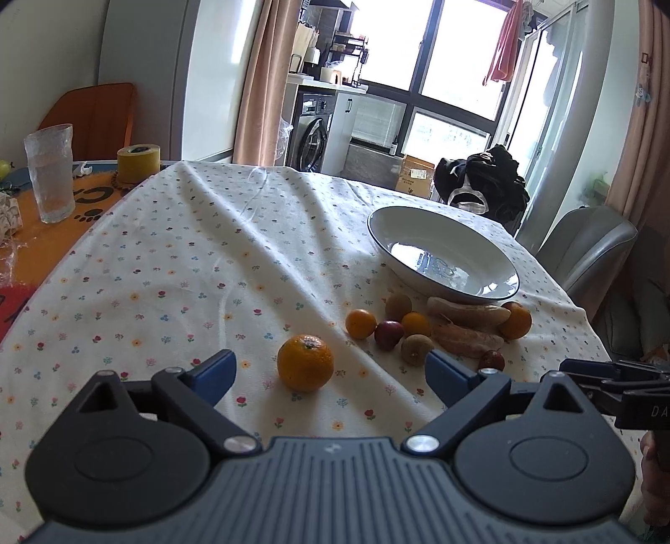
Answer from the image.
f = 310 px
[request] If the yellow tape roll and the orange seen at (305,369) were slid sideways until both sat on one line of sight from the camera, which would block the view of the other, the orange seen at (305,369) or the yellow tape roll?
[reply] the orange
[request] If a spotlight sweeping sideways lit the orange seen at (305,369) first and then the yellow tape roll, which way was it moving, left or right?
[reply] left
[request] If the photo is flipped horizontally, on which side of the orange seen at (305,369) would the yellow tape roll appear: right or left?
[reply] right
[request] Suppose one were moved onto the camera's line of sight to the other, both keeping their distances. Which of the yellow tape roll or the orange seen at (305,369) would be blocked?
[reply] the yellow tape roll
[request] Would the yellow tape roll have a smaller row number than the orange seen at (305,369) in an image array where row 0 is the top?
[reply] yes
